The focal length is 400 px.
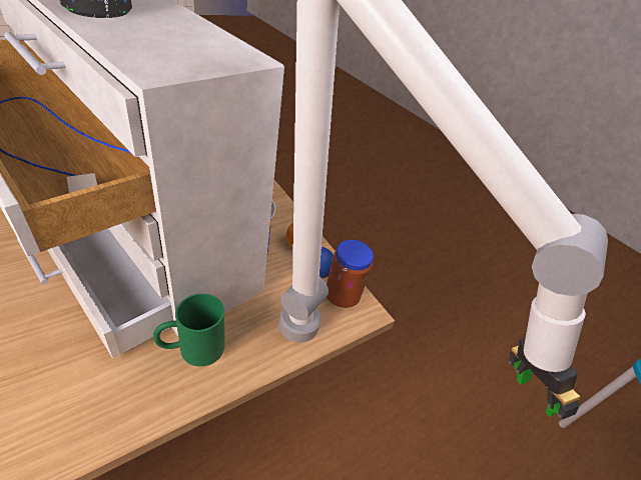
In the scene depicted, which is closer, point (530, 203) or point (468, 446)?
point (530, 203)

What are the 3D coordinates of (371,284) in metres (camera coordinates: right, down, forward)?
(0.250, 0.220, 1.963)

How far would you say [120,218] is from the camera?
49.0 centimetres

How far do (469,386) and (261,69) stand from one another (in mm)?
1564

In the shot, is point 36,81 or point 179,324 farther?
point 36,81

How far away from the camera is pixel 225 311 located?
74.3cm

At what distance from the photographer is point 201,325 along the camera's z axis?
2.287 feet

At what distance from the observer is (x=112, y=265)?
0.764m

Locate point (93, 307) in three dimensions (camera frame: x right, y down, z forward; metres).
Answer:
(-0.350, 0.104, 0.614)

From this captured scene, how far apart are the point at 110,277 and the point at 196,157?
0.390 m

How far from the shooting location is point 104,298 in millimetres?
708

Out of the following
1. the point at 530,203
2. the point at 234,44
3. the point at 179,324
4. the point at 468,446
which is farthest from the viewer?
the point at 468,446

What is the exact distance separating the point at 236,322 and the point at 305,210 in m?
0.299

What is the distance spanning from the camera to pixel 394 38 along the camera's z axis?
0.364m

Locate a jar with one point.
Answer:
(349, 273)

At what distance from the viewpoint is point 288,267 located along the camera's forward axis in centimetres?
85.3

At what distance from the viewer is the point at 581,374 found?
176.3 cm

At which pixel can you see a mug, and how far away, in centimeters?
(196, 318), 67.9 centimeters

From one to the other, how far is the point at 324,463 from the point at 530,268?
1.596 metres
